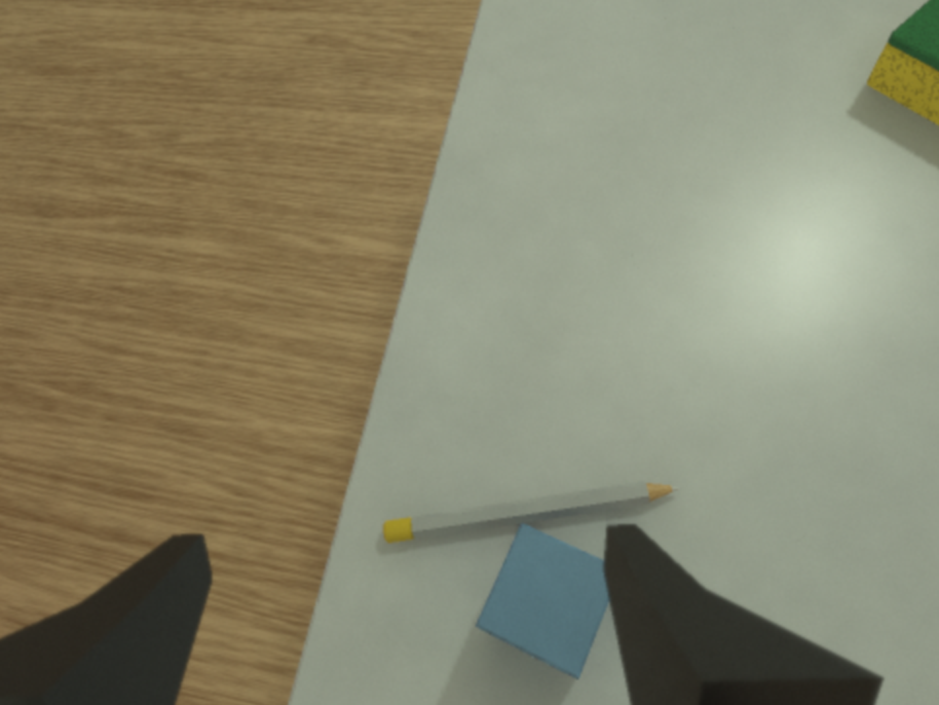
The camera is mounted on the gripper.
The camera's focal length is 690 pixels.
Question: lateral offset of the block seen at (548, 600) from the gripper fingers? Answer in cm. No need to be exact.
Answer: Best guess: 4 centimetres right.

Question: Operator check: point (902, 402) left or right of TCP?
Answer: I'm going with right.

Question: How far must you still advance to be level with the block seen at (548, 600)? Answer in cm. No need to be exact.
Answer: Looks like 10 centimetres.

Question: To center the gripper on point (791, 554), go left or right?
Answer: right

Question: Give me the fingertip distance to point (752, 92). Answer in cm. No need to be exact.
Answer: 37 centimetres in a straight line.

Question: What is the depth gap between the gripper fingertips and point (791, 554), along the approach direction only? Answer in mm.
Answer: 129 millimetres ahead.

